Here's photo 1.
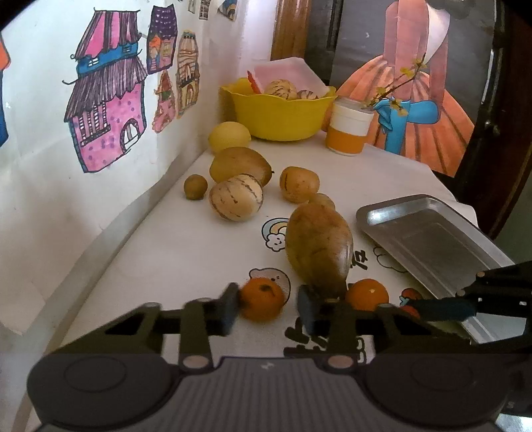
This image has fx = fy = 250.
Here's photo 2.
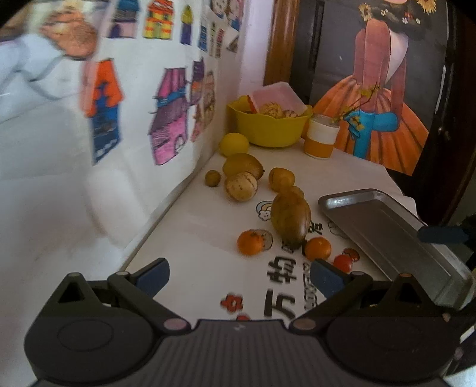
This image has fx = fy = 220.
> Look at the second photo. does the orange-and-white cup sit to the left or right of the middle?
Right.
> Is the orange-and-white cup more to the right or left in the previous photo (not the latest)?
Right.
